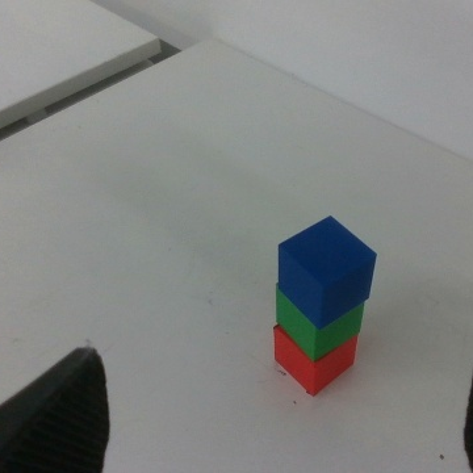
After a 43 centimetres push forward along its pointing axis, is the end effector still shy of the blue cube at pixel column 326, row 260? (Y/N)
N.

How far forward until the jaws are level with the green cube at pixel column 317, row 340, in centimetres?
29.2

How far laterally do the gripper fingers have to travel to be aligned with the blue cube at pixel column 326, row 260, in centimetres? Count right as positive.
+4.4

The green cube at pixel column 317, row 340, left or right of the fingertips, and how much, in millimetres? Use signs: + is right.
+41

